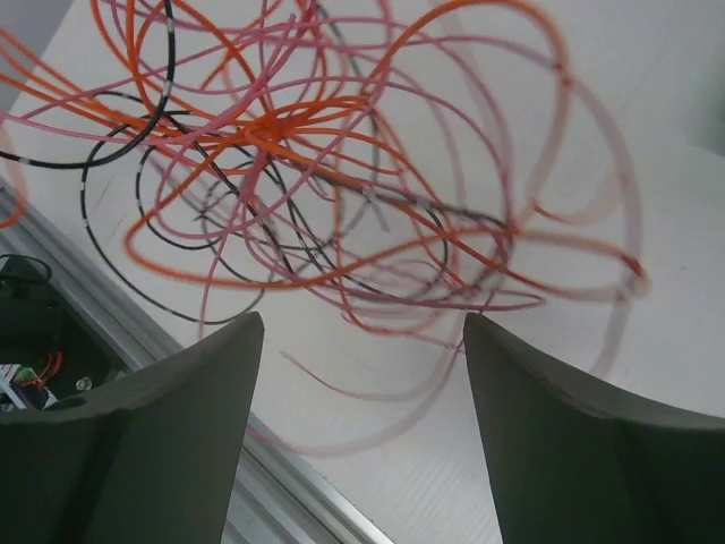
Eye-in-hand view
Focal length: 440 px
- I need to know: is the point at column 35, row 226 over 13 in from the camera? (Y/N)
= Y
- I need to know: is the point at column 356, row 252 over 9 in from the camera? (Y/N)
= Y
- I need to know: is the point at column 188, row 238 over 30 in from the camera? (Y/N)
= N
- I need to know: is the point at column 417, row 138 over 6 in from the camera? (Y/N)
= Y
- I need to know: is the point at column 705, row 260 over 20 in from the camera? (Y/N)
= N
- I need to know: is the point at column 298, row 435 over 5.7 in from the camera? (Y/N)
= Y
